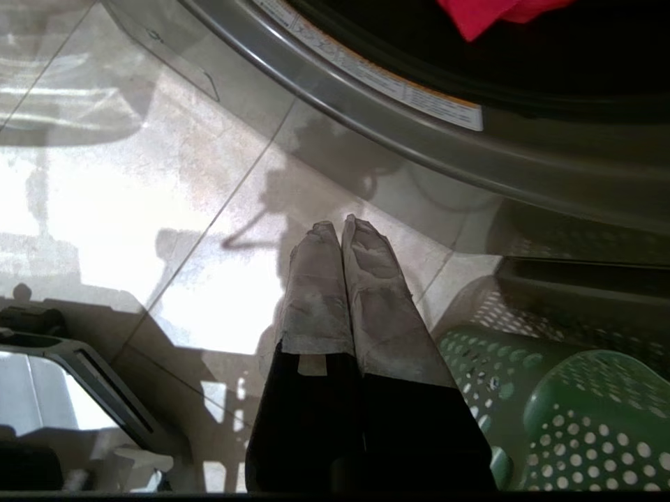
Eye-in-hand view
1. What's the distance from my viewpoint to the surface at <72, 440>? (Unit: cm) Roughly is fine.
43
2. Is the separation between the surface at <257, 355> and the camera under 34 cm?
no
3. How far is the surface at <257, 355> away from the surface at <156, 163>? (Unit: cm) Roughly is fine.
33
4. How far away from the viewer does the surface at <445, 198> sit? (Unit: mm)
488
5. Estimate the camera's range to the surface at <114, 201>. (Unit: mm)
667
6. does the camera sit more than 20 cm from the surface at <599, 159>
yes
